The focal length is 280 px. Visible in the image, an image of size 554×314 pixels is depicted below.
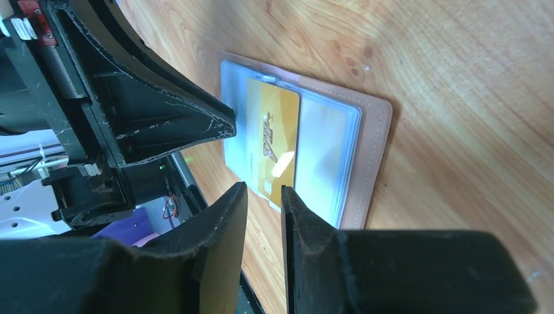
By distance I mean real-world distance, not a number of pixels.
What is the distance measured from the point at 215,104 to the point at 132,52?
62mm

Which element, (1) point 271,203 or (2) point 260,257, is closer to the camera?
(1) point 271,203

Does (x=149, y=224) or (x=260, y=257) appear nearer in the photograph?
(x=260, y=257)

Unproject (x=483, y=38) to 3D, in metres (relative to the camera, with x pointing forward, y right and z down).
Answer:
(0.094, 0.071, -0.040)

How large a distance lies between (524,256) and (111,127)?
20.9 centimetres

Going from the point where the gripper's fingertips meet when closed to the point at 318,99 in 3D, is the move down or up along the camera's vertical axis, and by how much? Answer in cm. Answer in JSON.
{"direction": "up", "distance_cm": 4.8}

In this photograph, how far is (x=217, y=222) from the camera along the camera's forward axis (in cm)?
9.3

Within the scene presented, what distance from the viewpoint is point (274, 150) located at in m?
0.20

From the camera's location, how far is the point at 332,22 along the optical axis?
0.458 ft

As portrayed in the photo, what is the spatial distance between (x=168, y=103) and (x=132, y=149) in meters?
0.04

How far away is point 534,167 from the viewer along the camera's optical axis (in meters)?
0.09

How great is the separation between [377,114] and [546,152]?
5.9cm

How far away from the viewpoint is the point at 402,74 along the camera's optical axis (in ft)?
0.39

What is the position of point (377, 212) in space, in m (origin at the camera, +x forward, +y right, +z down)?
(0.149, 0.055, 0.031)

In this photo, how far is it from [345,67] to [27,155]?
0.77m

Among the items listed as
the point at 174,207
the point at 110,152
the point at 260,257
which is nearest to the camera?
the point at 110,152

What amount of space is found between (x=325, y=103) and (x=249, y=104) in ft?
0.24

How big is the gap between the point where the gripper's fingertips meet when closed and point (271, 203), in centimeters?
7.0

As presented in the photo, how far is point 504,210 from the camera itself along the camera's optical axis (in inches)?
4.03

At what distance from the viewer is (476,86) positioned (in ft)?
0.32

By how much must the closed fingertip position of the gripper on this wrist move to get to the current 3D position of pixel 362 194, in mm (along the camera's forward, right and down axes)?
(3, 54, 3)

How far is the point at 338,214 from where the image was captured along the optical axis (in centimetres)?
16.2

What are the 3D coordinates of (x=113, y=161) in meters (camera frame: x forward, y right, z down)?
(0.183, -0.106, 0.004)

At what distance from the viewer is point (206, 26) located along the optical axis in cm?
24.0

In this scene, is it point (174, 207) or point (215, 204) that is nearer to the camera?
point (215, 204)

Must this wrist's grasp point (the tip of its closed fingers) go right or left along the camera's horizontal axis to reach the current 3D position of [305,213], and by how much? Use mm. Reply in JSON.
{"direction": "right", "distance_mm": 17}

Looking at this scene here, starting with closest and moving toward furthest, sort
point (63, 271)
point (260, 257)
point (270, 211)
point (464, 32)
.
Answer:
point (63, 271), point (464, 32), point (270, 211), point (260, 257)
